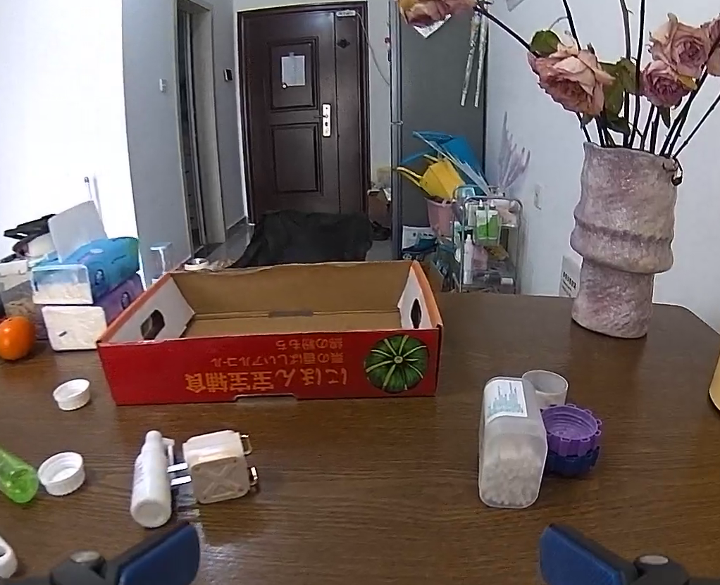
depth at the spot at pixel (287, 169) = 485 centimetres
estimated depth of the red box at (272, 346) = 46 centimetres
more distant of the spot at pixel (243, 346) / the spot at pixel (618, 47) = the spot at pixel (618, 47)
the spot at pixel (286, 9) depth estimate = 434 centimetres
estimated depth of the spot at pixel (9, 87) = 252 centimetres
